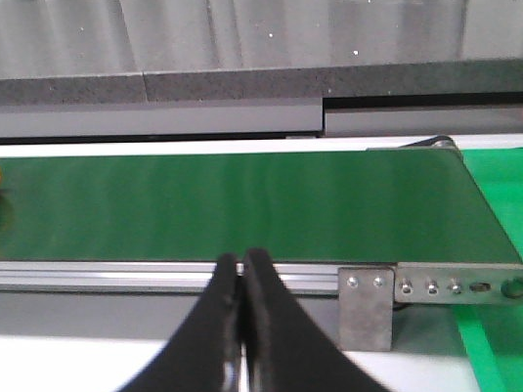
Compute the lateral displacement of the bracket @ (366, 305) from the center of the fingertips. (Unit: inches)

It comes to 3.0 in to the right.

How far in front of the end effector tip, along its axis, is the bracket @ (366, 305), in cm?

Around 15.8 cm to go.

